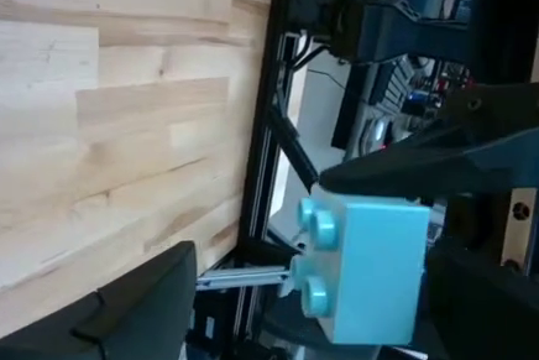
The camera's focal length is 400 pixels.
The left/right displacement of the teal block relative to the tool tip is 10mm to the right.
